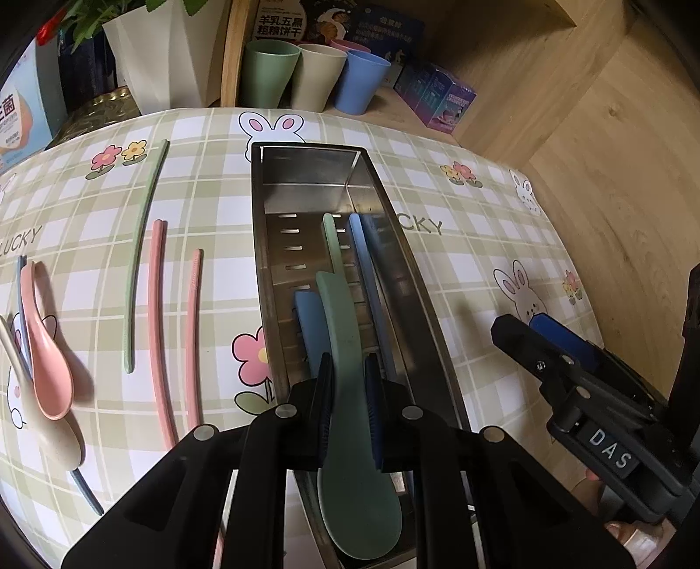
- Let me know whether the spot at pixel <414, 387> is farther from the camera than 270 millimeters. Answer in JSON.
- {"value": false}
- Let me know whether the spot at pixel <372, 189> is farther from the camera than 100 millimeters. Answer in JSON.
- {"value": true}
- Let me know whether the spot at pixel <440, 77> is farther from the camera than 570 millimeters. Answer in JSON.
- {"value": false}
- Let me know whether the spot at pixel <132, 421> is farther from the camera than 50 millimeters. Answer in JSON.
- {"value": true}
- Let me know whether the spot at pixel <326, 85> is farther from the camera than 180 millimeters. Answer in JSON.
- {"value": true}
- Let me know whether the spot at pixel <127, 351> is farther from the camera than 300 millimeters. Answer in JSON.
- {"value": false}
